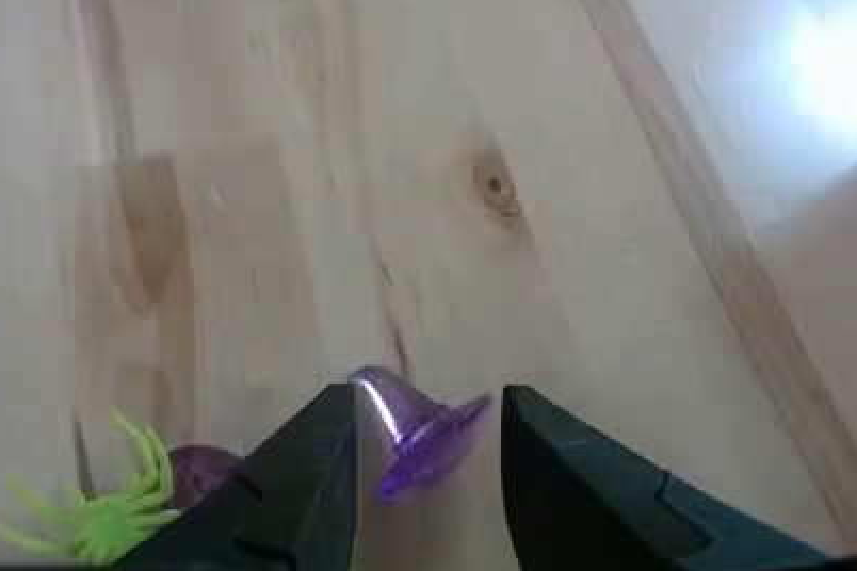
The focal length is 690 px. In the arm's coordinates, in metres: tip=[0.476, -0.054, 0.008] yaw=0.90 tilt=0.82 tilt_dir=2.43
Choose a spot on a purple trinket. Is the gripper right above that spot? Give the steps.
Purple trinket: pixel (425, 439)
Where the gripper would land: (440, 437)
Offset right in the picture ≈ -0.002 m
Offset up in the picture ≈ 0.000 m
Picture right, in the arm's axes = (cos(yaw), sin(yaw)) = (cos(0.90), sin(0.90)) = (0.622, 0.783)
Picture up, in the arm's axes = (-sin(yaw), cos(yaw)) = (-0.783, 0.622)
Move = offset right * picture right + offset up * picture up = -0.002 * (0.622, 0.783) + 0.000 * (-0.783, 0.622) = (-0.001, -0.002) m
Target = tip + move = (0.476, -0.054) + (-0.001, -0.002) = (0.475, -0.056) m
Length of the move = sqrt((-0.001)^2 + (-0.002)^2) = 0.002 m
Lined up (within 0.02 m)? 0.002 < 0.02, so yes
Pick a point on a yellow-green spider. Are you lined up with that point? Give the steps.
Yellow-green spider: pixel (105, 508)
Where the gripper would land: (440, 437)
Offset right in the picture ≈ -0.052 m
Offset up in the picture ≈ -0.012 m
Picture right, in the arm's axes = (cos(yaw), sin(yaw)) = (cos(0.90), sin(0.90)) = (0.622, 0.783)
Picture up, in the arm's axes = (-sin(yaw), cos(yaw)) = (-0.783, 0.622)
Move = offset right * picture right + offset up * picture up = -0.052 * (0.622, 0.783) + (-0.012) * (-0.783, 0.622) = (-0.023, -0.048) m
Target = tip + move = (0.476, -0.054) + (-0.023, -0.048) = (0.453, -0.102) m
Length of the move = sqrt((-0.023)^2 + (-0.048)^2) = 0.053 m
Lined up (within 0.02 m)? 0.053 >= 0.02, so no
